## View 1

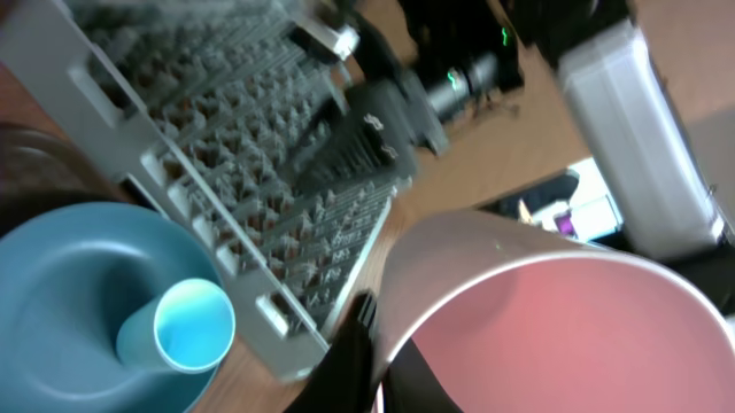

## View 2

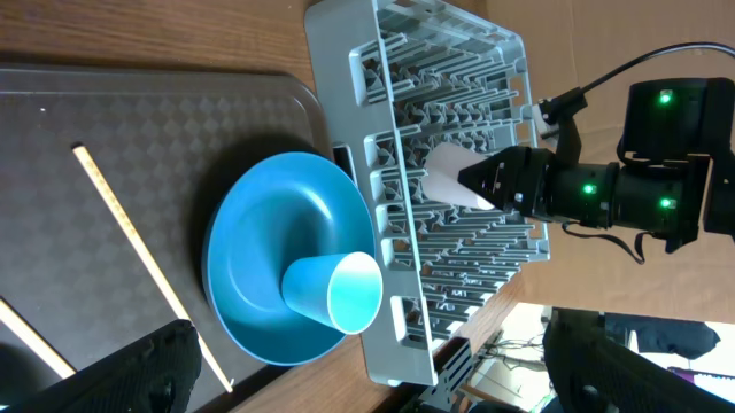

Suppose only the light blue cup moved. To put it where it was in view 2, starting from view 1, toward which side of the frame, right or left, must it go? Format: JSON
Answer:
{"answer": "right"}
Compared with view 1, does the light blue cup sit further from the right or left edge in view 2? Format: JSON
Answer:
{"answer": "left"}
